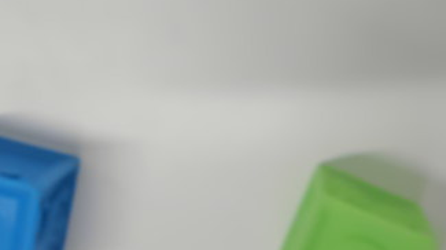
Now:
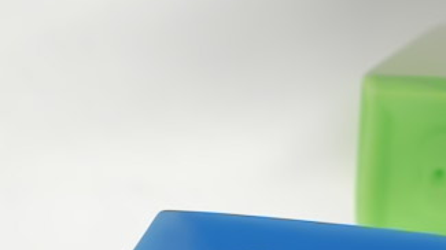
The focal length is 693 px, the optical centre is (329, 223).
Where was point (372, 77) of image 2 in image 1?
[324, 168]
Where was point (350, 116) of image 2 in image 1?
[297, 189]
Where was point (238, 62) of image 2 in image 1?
[225, 118]
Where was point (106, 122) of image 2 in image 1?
[102, 125]
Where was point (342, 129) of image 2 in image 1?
[287, 197]
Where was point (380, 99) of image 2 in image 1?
[324, 201]
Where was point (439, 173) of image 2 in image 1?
out of view
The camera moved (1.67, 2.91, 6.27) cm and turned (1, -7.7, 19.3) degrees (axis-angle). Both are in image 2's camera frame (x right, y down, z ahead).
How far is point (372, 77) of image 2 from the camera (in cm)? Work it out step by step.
In image 1: (324, 168)
Lens distortion: small
Without the rotation = (324, 168) rotated by (-1, 7.7, -19.3) degrees = (400, 169)
Shift in y = 169 − 77 = 92 px
Pixels from centre = 169 − 223 = -54 px
Depth = (focal length × move down − pixels from centre × move ahead) ÷ shift = (693 × 2.91 − (-54) × 6.27) ÷ 92 = (2016.63 − (-338.58)) ÷ 92 = 2355.21 ÷ 92 = 25.6 cm
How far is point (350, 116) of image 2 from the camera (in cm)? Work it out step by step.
In image 1: (297, 189)
Lens distortion: small
Without the rotation = (297, 189) rotated by (-1, 7.7, -19.3) degrees = (381, 198)
Shift in y = 198 − 116 = 82 px
Pixels from centre = 198 − 223 = -25 px
Depth = (focal length × move down − pixels from centre × move ahead) ÷ shift = (693 × 2.91 − (-25) × 6.27) ÷ 82 = (2016.63 − (-156.75)) ÷ 82 = 2173.38 ÷ 82 = 26.5 cm
